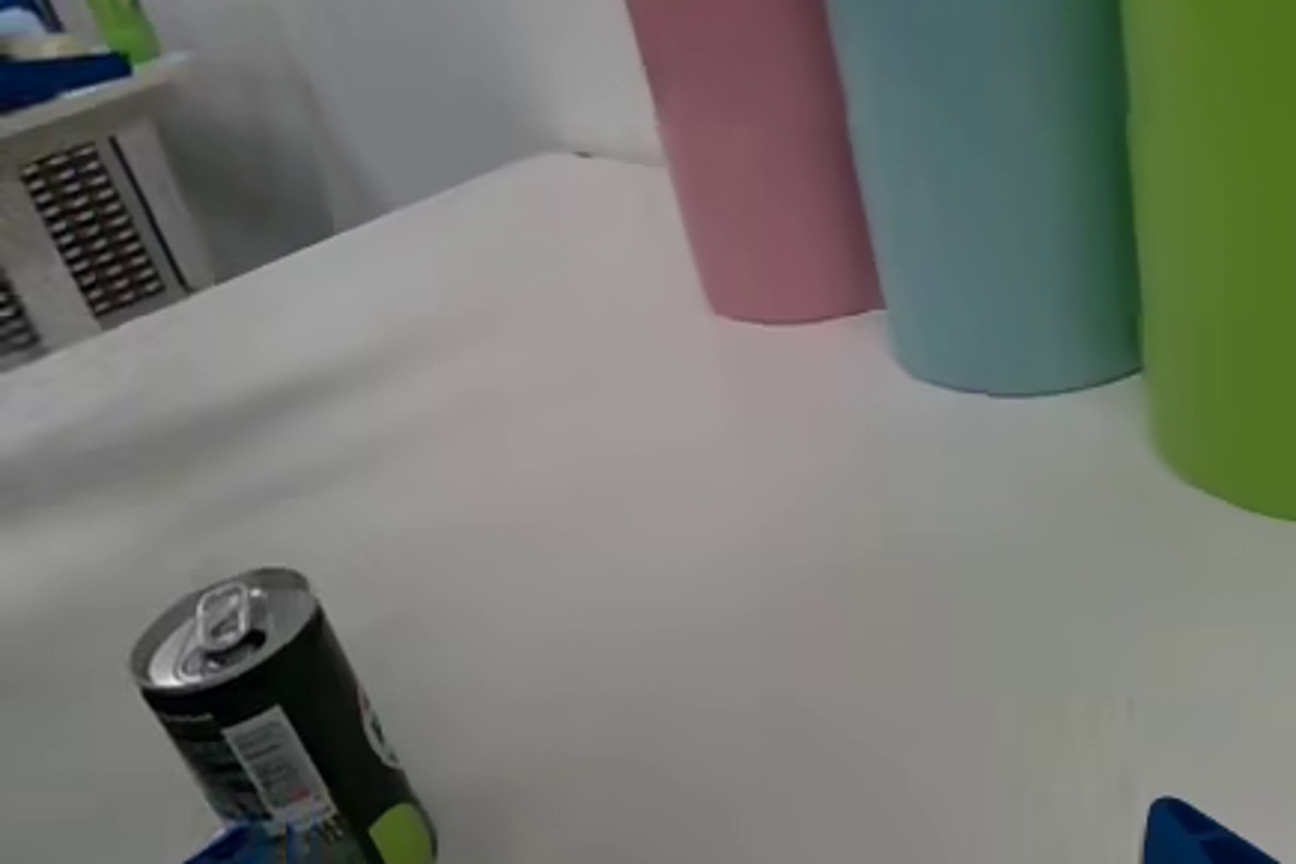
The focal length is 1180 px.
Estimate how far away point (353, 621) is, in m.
0.506
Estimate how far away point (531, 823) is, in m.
0.378
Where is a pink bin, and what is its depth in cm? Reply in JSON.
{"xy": [749, 90], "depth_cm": 59.3}
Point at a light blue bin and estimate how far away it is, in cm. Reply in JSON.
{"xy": [987, 90], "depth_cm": 46.7}
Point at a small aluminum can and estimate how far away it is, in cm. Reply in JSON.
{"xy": [290, 749], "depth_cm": 31.9}
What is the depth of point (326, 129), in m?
1.734
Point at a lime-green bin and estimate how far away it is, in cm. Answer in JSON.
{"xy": [1291, 153], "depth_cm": 35.1}
